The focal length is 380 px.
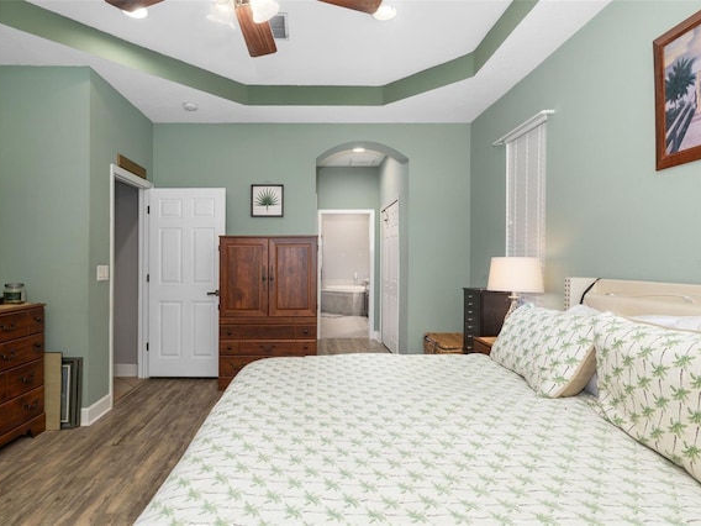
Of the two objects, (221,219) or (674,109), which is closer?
(674,109)

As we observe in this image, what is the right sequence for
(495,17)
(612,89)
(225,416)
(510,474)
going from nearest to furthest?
(510,474) < (225,416) < (612,89) < (495,17)

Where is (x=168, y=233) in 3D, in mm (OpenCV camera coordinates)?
(-1935, -308, 4003)

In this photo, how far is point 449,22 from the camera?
8.94 feet

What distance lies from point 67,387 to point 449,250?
373 centimetres

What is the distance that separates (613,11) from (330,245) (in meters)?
7.42

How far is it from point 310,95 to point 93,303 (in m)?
2.65

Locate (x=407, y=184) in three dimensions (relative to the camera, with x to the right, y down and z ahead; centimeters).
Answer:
(64, -88, 427)

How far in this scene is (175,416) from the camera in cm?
307

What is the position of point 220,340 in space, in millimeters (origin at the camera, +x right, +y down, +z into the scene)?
(-1267, 749, 3668)

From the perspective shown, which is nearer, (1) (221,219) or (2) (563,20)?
(2) (563,20)

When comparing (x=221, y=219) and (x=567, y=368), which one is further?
(x=221, y=219)

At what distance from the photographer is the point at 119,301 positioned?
4.16 metres

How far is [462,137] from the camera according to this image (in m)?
4.26

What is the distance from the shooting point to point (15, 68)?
9.36 ft

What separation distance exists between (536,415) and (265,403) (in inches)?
40.4

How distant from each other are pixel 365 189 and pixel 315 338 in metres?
3.37

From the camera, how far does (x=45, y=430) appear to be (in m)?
2.79

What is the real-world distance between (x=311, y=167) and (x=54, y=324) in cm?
272

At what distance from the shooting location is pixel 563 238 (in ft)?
8.56

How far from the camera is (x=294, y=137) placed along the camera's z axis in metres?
4.19

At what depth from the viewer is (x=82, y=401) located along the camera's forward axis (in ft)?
9.50

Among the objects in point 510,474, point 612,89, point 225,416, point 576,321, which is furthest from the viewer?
point 612,89
